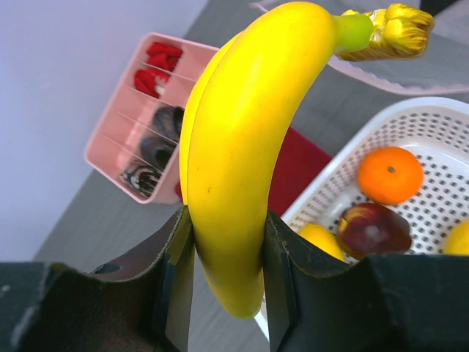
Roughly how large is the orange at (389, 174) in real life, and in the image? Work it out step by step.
True span: about 6.9 cm
Endpoints: (377, 149), (402, 201)
Apparent span = sqrt((402 - 377)^2 + (201 - 149)^2) = 58 px
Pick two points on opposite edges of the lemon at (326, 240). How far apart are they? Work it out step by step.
True span: about 5.6 cm
Endpoints: (304, 226), (341, 250)
Apparent span = sqrt((341 - 304)^2 + (250 - 226)^2) = 44 px
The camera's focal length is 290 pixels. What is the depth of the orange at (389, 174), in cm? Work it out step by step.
Distance from the camera = focal length * true span / apparent span = 290 * 6.9 / 58 = 34.5 cm
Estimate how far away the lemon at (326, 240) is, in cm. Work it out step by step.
Distance from the camera = focal length * true span / apparent span = 290 * 5.6 / 44 = 36.9 cm
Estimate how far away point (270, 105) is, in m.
0.10
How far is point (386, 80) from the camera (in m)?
0.44
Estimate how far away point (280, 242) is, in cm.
9.5
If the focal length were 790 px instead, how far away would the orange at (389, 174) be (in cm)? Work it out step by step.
Distance from the camera = focal length * true span / apparent span = 790 * 6.9 / 58 = 94.0 cm
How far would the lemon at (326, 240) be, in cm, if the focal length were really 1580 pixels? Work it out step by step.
Distance from the camera = focal length * true span / apparent span = 1580 * 5.6 / 44 = 201.1 cm
